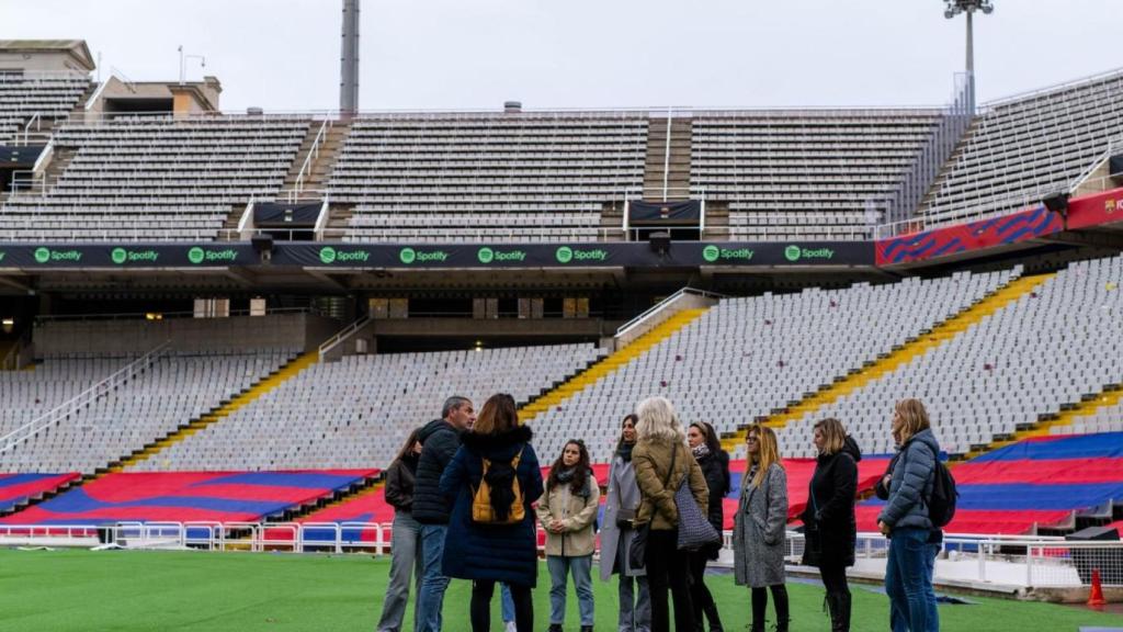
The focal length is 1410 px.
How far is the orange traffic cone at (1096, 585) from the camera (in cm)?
1305.5
